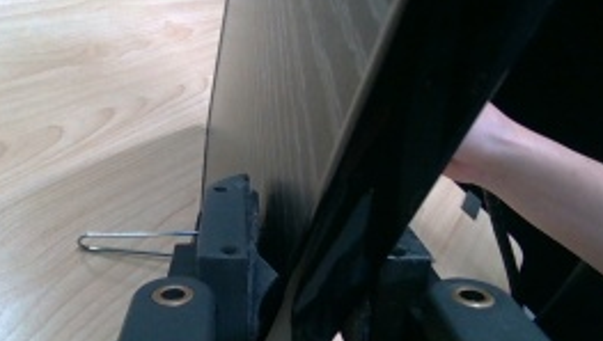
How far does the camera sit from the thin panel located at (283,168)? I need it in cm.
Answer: 9.8
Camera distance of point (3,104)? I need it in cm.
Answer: 31.0
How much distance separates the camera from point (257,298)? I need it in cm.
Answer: 8.7
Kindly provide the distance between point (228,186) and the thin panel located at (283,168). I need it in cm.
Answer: 2.0
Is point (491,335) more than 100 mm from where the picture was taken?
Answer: no
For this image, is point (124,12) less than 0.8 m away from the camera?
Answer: yes
